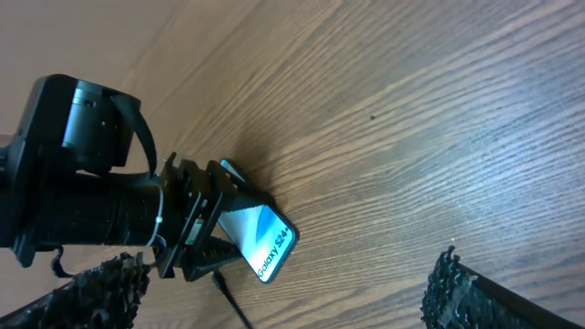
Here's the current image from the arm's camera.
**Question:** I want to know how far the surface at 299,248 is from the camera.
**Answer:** 31.5 centimeters

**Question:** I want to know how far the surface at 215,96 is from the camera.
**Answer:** 44.6 centimeters

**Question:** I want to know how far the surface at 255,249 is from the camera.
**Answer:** 34.2 centimeters

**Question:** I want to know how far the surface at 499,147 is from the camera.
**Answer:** 21.4 centimeters

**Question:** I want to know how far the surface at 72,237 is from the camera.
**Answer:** 22.1 centimeters

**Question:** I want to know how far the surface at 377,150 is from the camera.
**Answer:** 27.4 centimeters

